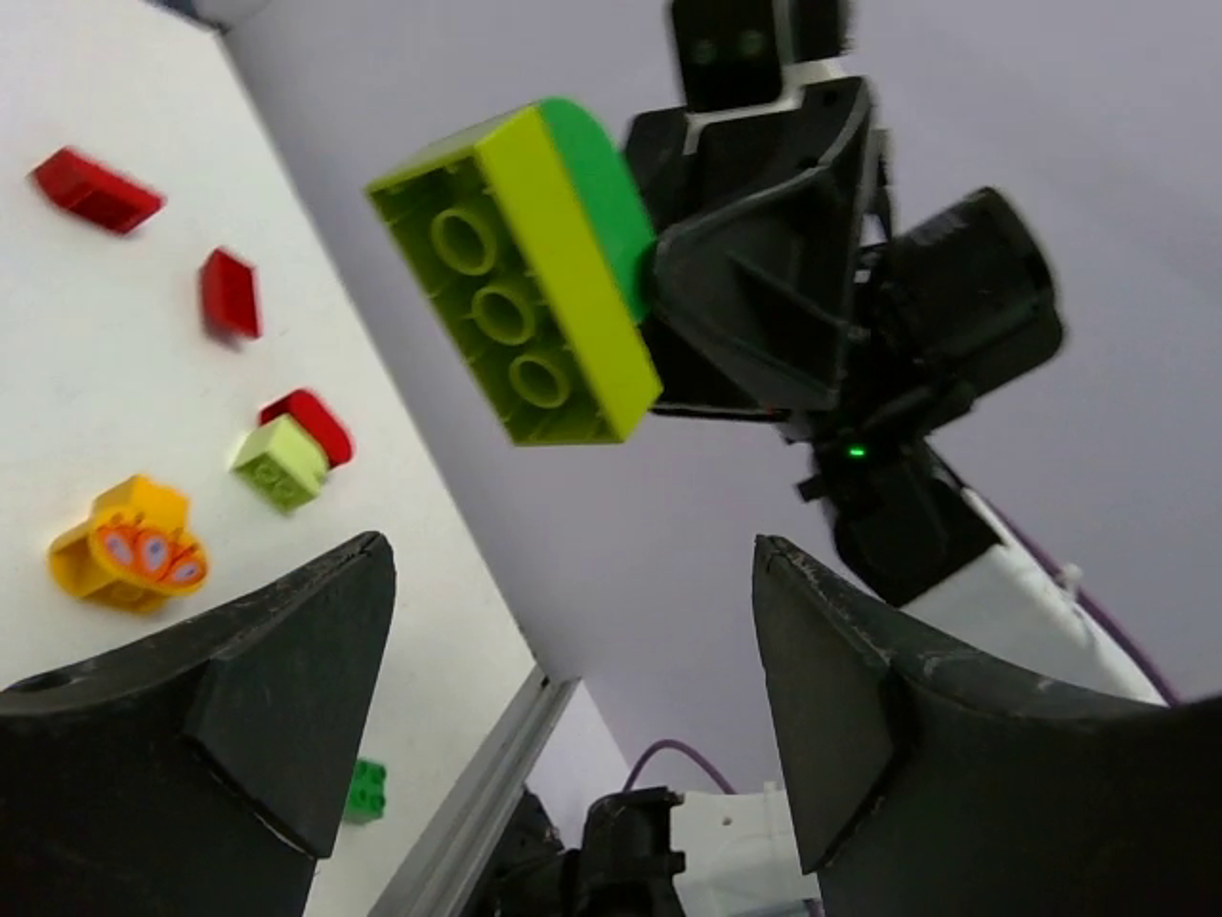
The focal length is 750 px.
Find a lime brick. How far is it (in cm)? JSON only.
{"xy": [485, 218], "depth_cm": 13.3}
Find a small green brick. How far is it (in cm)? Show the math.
Position in the image: (281, 463)
Endpoints: (252, 433), (316, 498)
Size in pixels = √((316 - 252)² + (498 - 433)²) = 91 px
Actual size ≈ 5.9 cm
Distance from the camera = focal length × actual size / size in pixels = 750 × 5.9 / 91 = 48.6 cm
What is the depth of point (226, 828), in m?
0.084
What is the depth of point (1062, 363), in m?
0.617
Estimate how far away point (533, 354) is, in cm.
14.9
